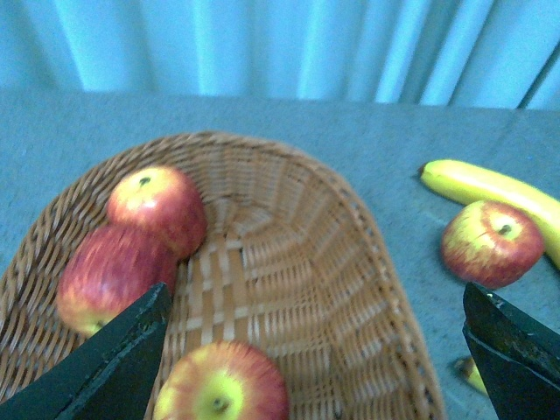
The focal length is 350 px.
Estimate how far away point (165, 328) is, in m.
0.097
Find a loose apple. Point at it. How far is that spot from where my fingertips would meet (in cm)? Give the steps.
Where the fingertips would meet: pixel (310, 288), depth ≈ 10.2 cm
Loose apple: pixel (490, 244), depth ≈ 26.1 cm
Forward = object depth − fingertip depth = 26.1 − 10.2 = 15.9 cm
Right of the fingertips ≈ 15.0 cm
Down from the fingertips ≈ 0.1 cm
Distance = √(forward² + right² + down²) = √(15.9² + 15.0² + 0.1²) = 21.9 cm
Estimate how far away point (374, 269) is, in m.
0.234
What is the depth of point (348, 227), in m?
0.261
